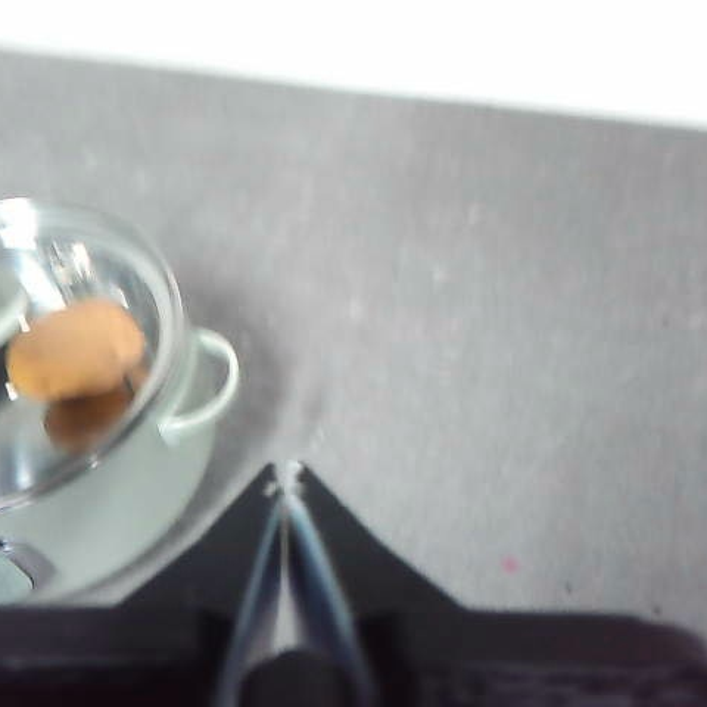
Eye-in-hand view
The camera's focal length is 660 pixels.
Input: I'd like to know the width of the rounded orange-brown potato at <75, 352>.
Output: 6.1 cm
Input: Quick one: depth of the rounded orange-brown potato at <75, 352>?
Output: Close to 44.0 cm.
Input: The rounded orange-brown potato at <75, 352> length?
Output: Probably 9.0 cm.
